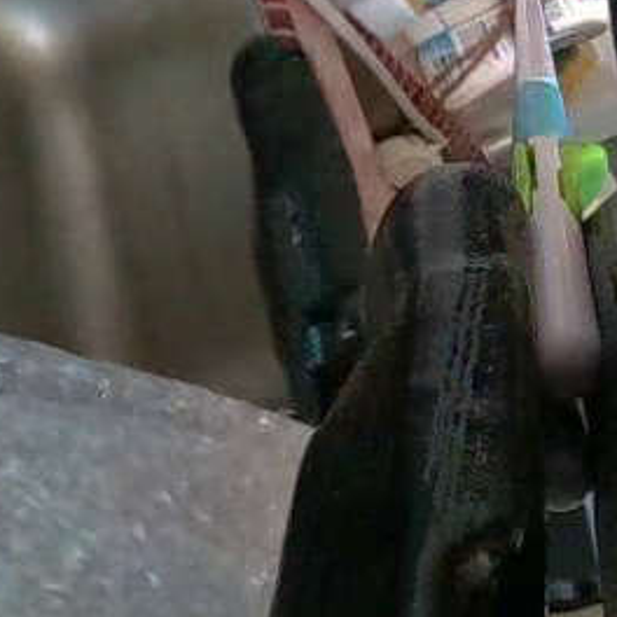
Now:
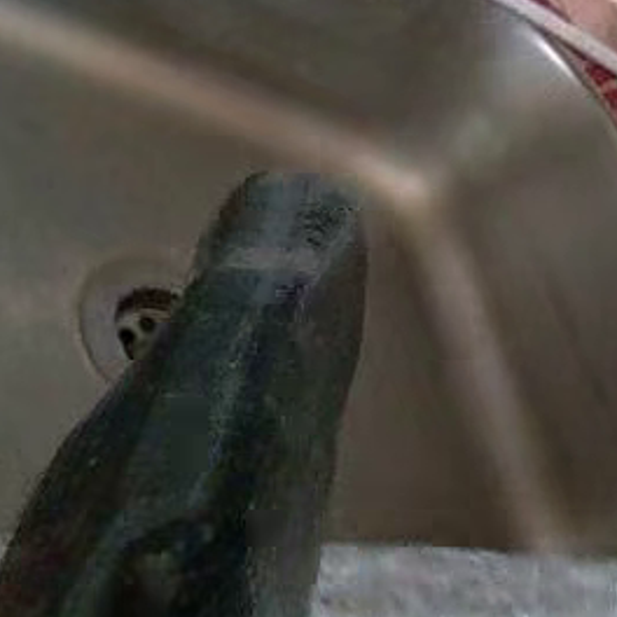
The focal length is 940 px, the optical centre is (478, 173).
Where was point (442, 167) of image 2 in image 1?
[73, 26]
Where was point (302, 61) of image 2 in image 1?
out of view
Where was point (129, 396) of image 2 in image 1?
on the gripper
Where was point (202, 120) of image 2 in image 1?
out of view
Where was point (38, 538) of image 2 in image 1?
on the gripper
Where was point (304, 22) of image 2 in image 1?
out of view
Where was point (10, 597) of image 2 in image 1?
on the gripper
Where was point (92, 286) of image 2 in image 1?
out of view
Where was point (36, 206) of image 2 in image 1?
out of view
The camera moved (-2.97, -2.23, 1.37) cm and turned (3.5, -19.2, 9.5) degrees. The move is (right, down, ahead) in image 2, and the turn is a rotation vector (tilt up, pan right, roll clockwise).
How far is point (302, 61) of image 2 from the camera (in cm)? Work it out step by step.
Same point in image 1: out of view, so can't triangulate
Estimated depth ≈ 50.7 cm
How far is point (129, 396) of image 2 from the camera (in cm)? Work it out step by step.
Same point in image 1: it moves with the camera, so can't triangulate
Estimated depth ≈ 6.6 cm
